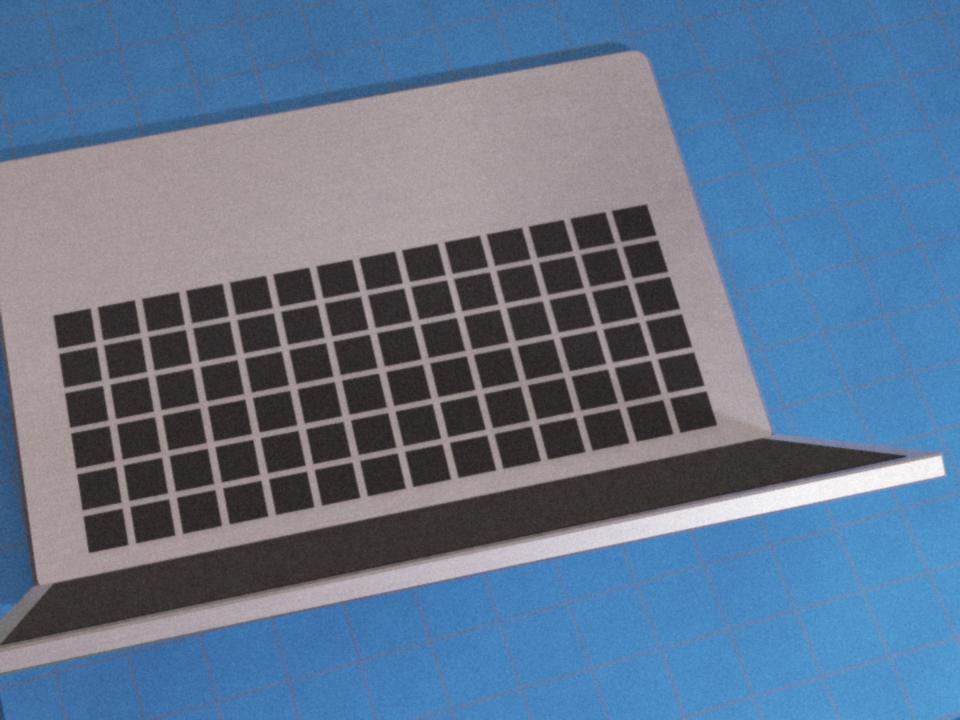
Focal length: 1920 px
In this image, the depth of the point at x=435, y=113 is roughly 87 centimetres.
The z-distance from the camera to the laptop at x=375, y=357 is 81 centimetres.
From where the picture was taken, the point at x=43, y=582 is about 77 centimetres away.
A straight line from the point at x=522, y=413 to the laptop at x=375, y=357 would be 7 centimetres long.
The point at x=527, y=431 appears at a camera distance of 80 centimetres.
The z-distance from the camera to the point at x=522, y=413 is 80 centimetres.
